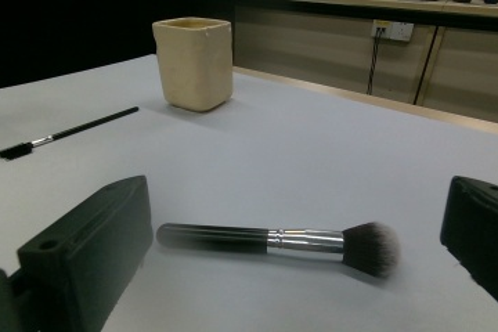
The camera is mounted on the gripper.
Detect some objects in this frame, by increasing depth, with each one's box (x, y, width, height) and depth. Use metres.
black makeup brush: [156, 223, 244, 54]; 0.190 m
beige square cup: [152, 17, 80, 95]; 0.366 m
white power outlet: [371, 19, 43, 23]; 1.315 m

